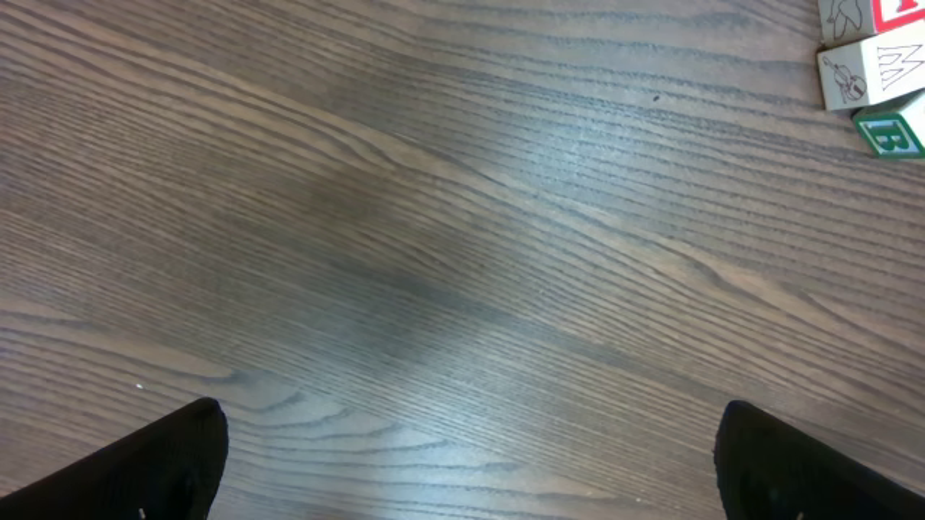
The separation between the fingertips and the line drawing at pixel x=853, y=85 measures 260 millimetres.
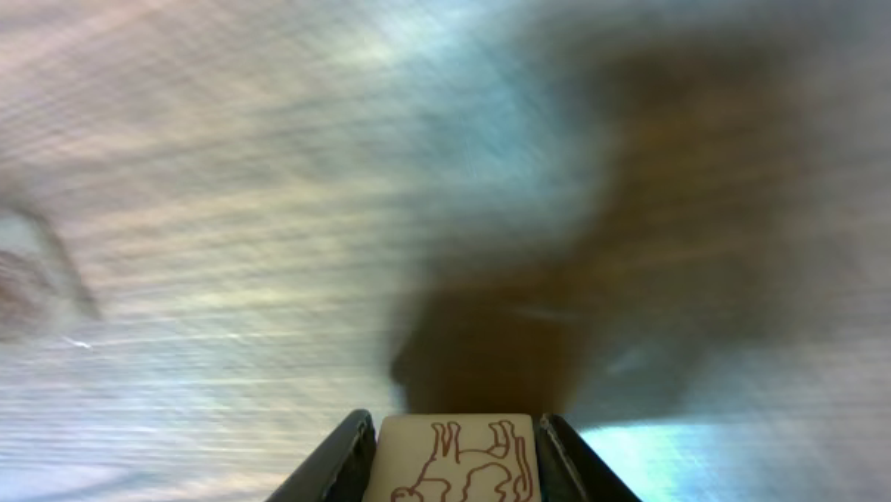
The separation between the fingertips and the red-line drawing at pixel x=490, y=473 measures 14 millimetres.
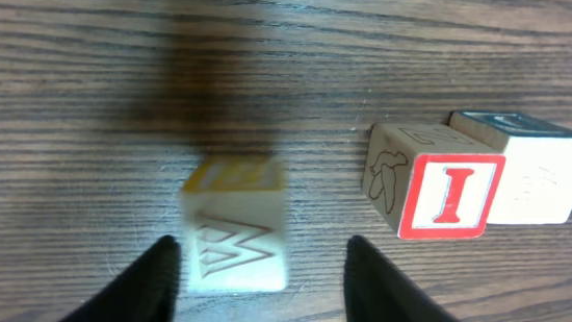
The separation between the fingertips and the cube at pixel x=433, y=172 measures 58 millimetres.
